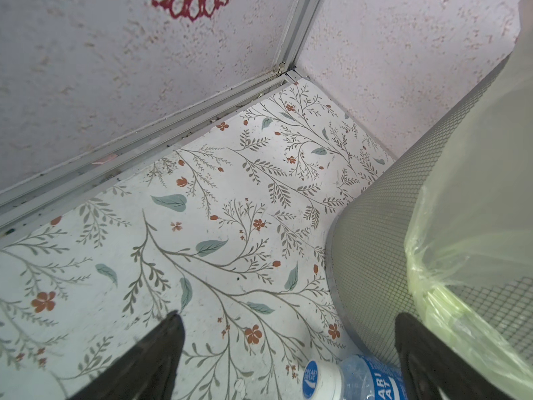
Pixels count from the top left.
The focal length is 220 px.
Q: tool tip to the bottle seen at 360,378, in tool frame
Roughly is fine.
A: 2 inches to the right; 5 inches down; 2 inches forward
